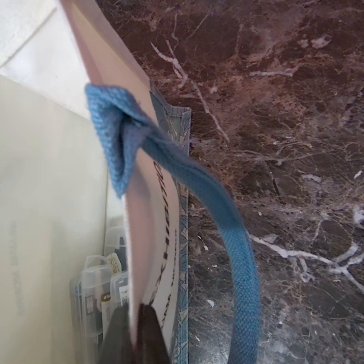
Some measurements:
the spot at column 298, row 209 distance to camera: 11 inches.
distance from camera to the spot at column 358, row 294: 10 inches.
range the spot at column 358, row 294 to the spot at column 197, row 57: 11 inches.
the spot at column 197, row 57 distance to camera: 13 inches.
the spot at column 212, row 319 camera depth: 11 inches.
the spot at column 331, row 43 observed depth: 11 inches.
